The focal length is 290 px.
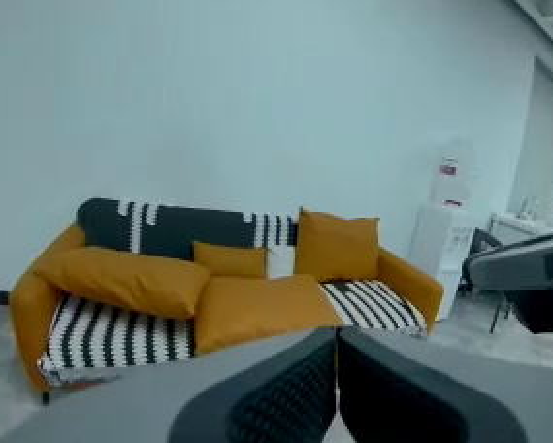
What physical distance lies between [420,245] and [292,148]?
1.16 m

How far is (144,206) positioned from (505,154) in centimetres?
281.9

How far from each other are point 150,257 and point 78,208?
1.737 feet

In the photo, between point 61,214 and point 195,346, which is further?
point 61,214

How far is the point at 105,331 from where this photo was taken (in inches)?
36.44

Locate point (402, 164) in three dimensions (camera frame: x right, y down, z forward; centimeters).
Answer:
(82.4, -37.0, 177.2)

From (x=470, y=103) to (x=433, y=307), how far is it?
1.60 m

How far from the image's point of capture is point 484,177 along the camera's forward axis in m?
2.07

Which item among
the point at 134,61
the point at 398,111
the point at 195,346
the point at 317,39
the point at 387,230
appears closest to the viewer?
the point at 195,346

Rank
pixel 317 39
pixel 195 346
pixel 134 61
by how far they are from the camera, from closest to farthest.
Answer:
pixel 195 346 < pixel 134 61 < pixel 317 39

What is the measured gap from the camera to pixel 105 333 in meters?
0.92

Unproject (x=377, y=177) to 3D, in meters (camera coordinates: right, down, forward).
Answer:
(0.630, -0.270, 1.743)

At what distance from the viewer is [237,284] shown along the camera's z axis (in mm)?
1187

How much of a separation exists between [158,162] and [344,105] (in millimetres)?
1033

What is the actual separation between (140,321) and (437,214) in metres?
1.77

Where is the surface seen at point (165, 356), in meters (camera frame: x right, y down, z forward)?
(-0.359, 0.432, 0.910)

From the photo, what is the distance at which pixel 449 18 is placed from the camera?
153.7 centimetres

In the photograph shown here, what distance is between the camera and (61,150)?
1216 millimetres

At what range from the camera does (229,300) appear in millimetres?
1062

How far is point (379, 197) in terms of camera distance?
1.79m

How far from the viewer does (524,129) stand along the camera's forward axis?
2.11m

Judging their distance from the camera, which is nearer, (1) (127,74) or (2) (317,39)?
(1) (127,74)

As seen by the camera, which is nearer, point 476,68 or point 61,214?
point 61,214
